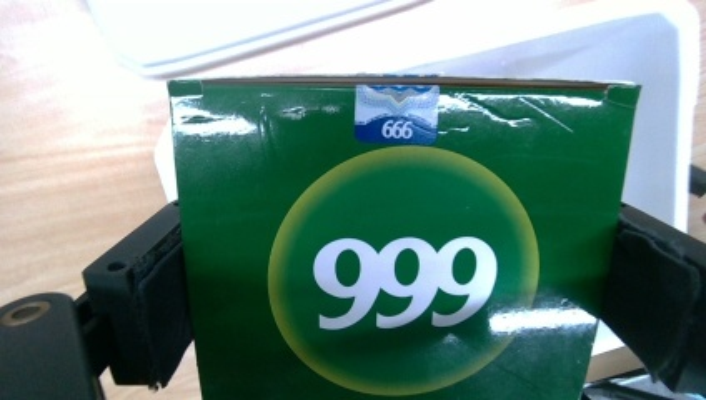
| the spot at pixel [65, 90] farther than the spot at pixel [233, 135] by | 18.0 cm |
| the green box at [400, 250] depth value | 7.3 cm |
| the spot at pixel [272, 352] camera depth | 7.7 cm |
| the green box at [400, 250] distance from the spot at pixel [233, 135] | 3.9 cm |
